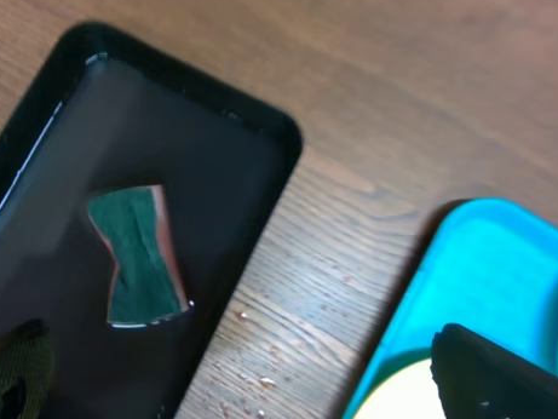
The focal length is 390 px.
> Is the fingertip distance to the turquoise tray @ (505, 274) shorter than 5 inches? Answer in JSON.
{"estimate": false}
